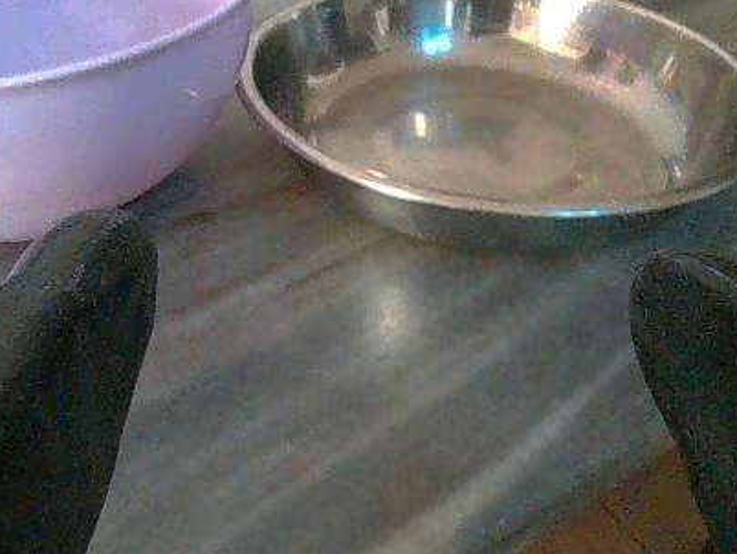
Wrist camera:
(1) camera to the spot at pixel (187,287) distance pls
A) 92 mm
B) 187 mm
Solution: B
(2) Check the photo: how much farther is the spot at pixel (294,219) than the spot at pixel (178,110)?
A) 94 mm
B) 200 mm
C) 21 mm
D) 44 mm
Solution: D
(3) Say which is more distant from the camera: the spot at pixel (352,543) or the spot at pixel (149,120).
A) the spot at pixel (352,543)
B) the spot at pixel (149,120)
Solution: B
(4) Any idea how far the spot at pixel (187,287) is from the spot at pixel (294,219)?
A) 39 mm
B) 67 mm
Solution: A
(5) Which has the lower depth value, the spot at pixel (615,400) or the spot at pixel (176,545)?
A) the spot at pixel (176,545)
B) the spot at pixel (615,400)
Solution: A
